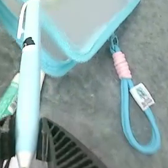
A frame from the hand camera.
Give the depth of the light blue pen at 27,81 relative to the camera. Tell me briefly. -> The light blue pen at 27,81 sits 14 cm from the camera.
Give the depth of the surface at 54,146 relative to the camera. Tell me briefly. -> The surface at 54,146 sits 11 cm from the camera.
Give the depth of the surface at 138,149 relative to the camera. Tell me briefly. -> The surface at 138,149 sits 32 cm from the camera.
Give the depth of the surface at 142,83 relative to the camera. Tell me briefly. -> The surface at 142,83 sits 35 cm from the camera.
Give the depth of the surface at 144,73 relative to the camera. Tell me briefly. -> The surface at 144,73 sits 36 cm from the camera.
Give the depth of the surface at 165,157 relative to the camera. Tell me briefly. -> The surface at 165,157 sits 33 cm from the camera.
